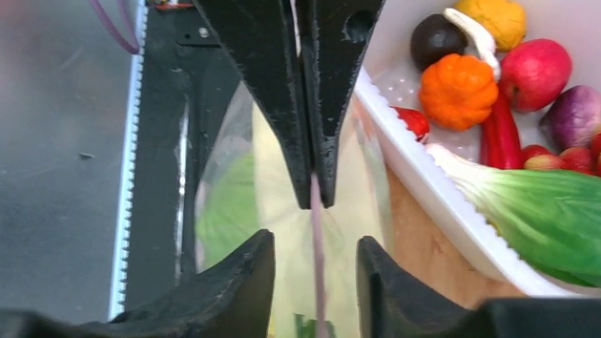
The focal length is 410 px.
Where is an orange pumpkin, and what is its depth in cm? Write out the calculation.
Location: (460, 87)
Edges: (420, 87), (496, 97)
Size in the image = √((496 − 420)² + (97 − 87)²) = 77 px
True size ≈ 7.8 cm
Distance from the camera = focal length × true size ÷ size in the image = 410 × 7.8 ÷ 77 = 41.5 cm
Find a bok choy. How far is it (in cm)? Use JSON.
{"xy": [589, 228], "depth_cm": 30.3}
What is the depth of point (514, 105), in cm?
46.5
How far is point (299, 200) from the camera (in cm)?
15.2
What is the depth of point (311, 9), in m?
0.091
